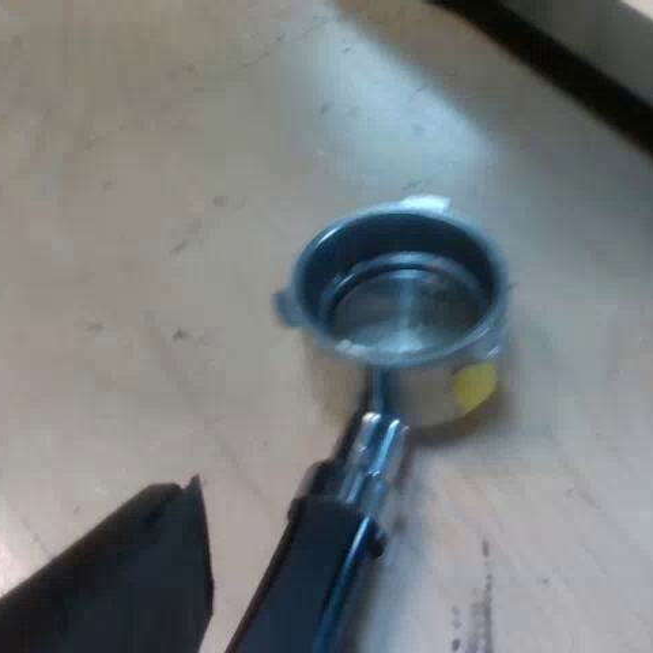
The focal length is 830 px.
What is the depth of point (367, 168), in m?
0.300
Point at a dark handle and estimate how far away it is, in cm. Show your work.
Position in the image: (305, 597)
Edge pixels: (267, 570), (351, 608)
Size in the image = √((351 - 267)² + (608 - 570)²) = 92 px
Real size ≈ 2.1 cm
Distance from the camera = focal length · real size / size in the image = 830 · 2.1 / 92 = 18.9 cm
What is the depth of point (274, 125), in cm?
31.3
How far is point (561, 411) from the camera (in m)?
0.243
